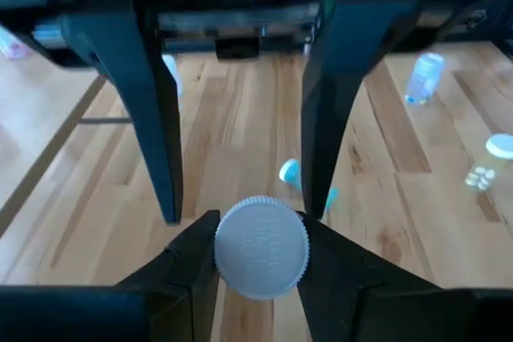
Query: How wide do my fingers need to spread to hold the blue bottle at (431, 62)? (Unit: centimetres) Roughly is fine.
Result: 3cm
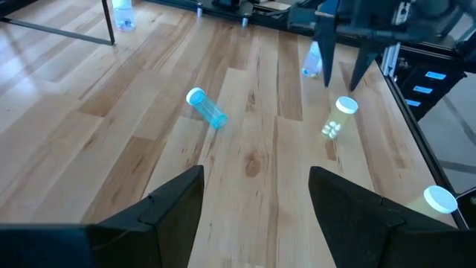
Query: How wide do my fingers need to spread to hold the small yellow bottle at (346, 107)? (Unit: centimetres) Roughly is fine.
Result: 2cm
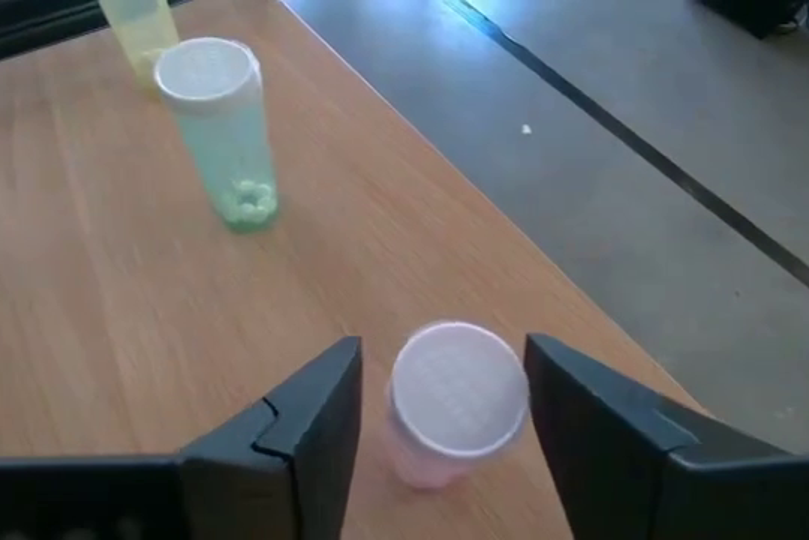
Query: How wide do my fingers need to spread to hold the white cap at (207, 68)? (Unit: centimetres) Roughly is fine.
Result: 3cm
